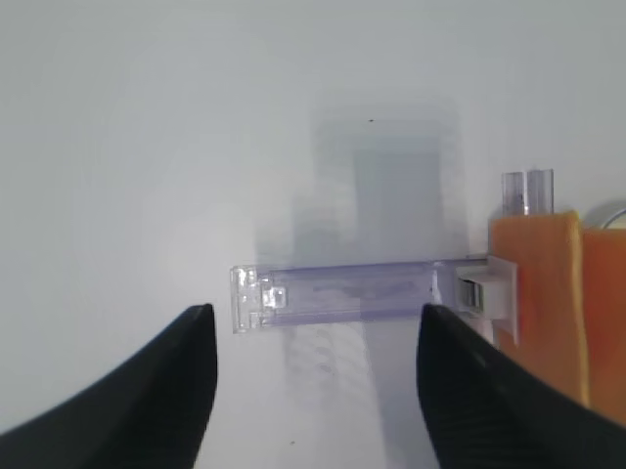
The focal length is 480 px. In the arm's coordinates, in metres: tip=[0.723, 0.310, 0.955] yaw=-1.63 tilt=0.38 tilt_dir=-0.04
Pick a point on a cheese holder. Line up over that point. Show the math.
Cheese holder: at (342, 294)
Going straight down, the gripper lands at: (316, 261)
Error right in the picture: about 0.015 m
Error up in the picture: about -0.019 m
Picture right, in the arm's axes = (cos(yaw), sin(yaw)) = (cos(-1.63), sin(-1.63)) = (-0.059, -0.998)
Picture up, in the arm's axes = (-sin(yaw), cos(yaw)) = (0.998, -0.059)
Move = error right * picture right + error up * picture up = 0.015 * (-0.059, -0.998) + (-0.019) * (0.998, -0.059) = (-0.020, -0.014) m
New position = tip + move = (0.723, 0.310) + (-0.020, -0.014) = (0.703, 0.296) m
Distance to move = sqrt((-0.020)^2 + (-0.014)^2) = 0.024 m
Lined up before moving (within 0.02 m)? 0.024 >= 0.02, so no
